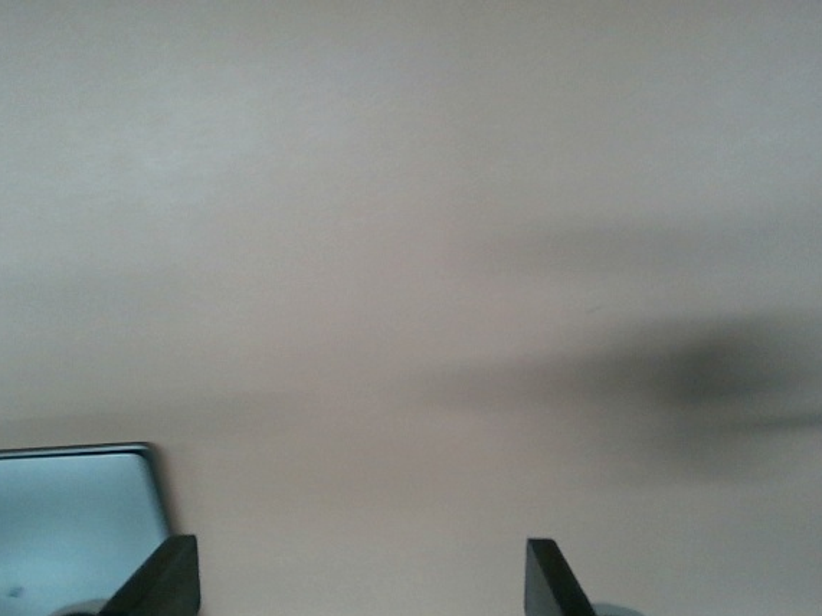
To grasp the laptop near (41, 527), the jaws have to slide left.
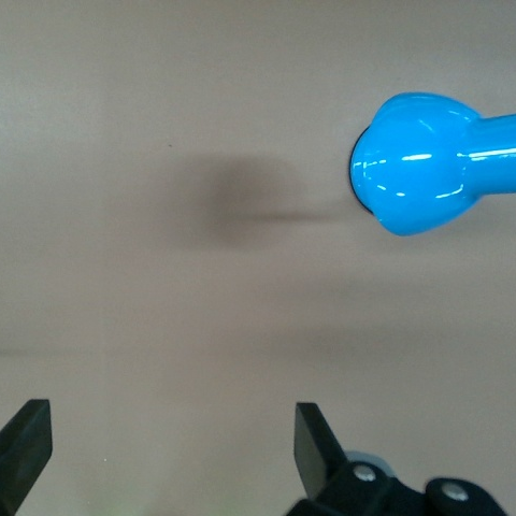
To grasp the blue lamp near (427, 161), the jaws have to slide right.
